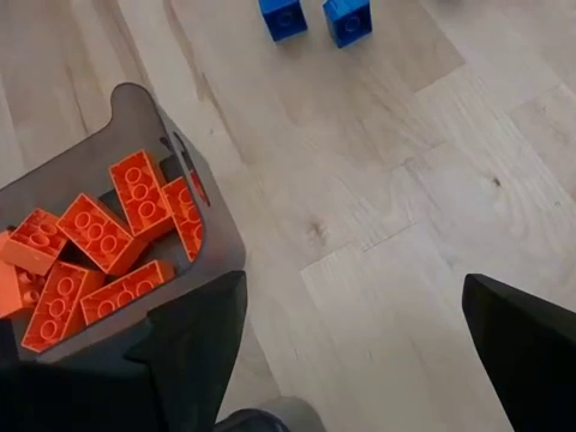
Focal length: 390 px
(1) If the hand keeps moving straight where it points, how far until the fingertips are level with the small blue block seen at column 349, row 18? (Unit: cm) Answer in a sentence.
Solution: The approach-axis offset between the TCP and the small blue block seen at column 349, row 18 is 24.6 centimetres.
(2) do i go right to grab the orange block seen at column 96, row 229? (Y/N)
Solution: N.
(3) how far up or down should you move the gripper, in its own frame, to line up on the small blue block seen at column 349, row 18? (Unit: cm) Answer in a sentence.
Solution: In the gripper's frame, the small blue block seen at column 349, row 18 sits relative to its pointing line, up or down, at 9.7 centimetres up.
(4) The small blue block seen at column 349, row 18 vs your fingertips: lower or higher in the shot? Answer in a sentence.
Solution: In the shot, the small blue block seen at column 349, row 18 appears higher than the fingertips.
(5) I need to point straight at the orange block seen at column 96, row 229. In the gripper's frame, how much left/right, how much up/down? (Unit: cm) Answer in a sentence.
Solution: Aligning the claw with the orange block seen at column 96, row 229 in the gripper frame takes 18.4 centimetres left and 5.5 centimetres down.
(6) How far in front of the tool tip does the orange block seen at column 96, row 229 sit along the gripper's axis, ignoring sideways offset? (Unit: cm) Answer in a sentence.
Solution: Measured along the approach axis, the fingertips are short of the orange block seen at column 96, row 229 by 17.8 centimetres.
